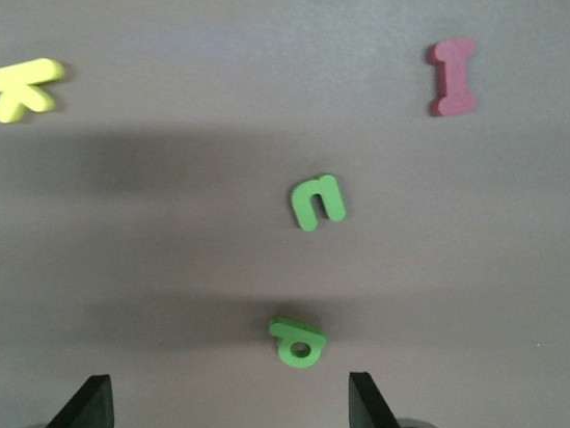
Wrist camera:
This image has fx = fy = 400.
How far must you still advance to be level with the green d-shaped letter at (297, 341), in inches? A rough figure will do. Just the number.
2

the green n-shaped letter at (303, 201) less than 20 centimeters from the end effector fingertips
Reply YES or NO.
YES

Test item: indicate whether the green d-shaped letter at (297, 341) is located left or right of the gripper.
right

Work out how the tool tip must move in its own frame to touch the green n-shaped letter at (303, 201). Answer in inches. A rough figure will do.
right: 1, up: 3, forward: 1

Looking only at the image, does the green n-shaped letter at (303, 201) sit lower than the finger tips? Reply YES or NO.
NO

